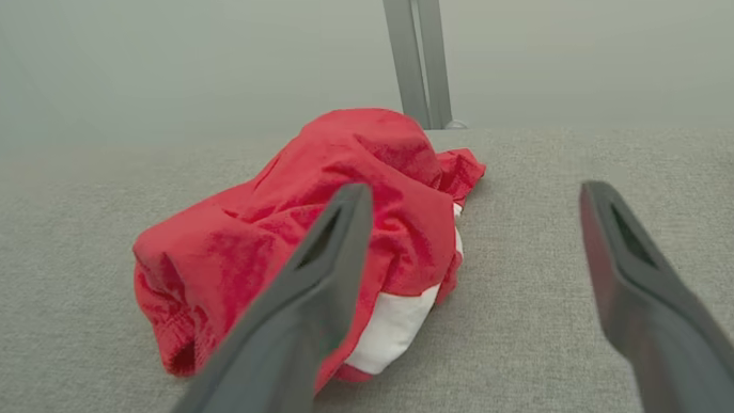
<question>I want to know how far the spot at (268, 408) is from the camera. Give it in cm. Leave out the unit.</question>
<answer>7</answer>
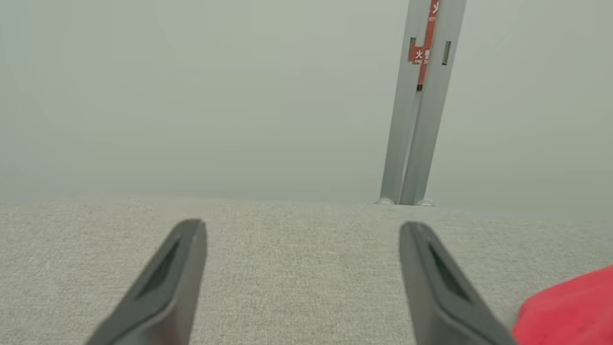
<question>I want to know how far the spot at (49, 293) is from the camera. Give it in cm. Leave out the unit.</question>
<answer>32</answer>
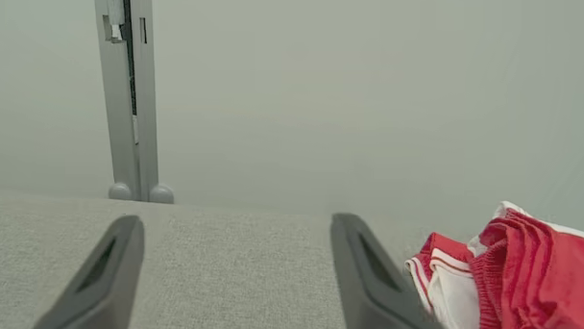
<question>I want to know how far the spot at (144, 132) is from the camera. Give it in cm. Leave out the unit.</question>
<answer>72</answer>
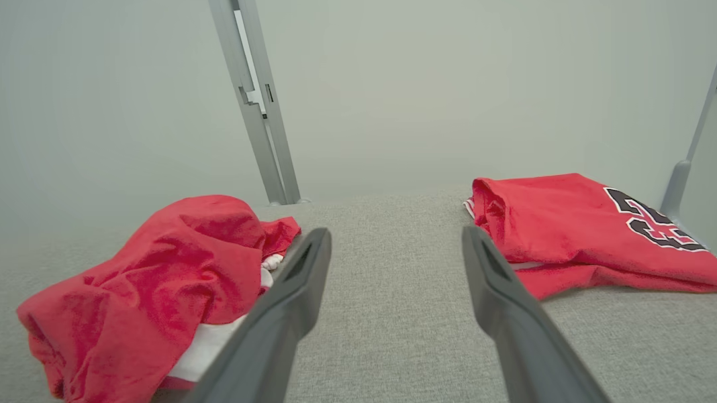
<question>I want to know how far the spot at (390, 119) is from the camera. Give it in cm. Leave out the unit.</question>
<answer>71</answer>
